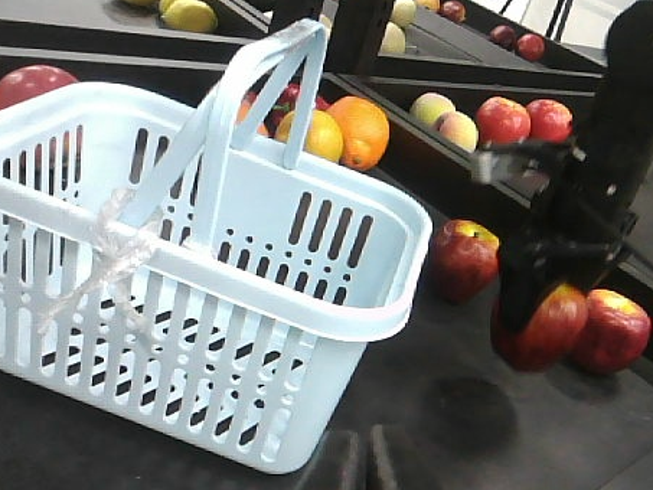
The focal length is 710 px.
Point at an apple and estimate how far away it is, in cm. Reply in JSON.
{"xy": [614, 336], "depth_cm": 67.6}
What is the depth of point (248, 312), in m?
0.38
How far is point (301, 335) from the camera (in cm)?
37.8
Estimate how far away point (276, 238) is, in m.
0.56
